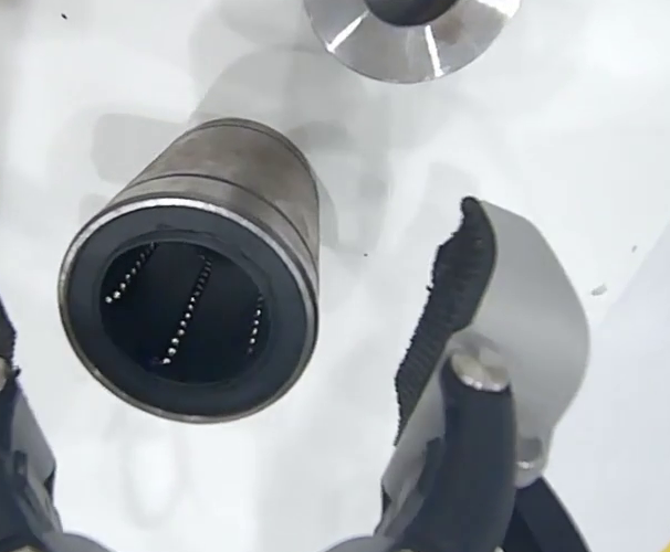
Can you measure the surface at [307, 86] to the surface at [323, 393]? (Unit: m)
0.106 metres.

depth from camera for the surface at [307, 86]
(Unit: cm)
14.3 centimetres.

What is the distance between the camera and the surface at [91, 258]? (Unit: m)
0.093 metres.

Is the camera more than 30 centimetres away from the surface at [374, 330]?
No.

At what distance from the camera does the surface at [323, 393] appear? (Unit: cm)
19.1 centimetres.

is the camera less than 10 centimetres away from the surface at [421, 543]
Yes.

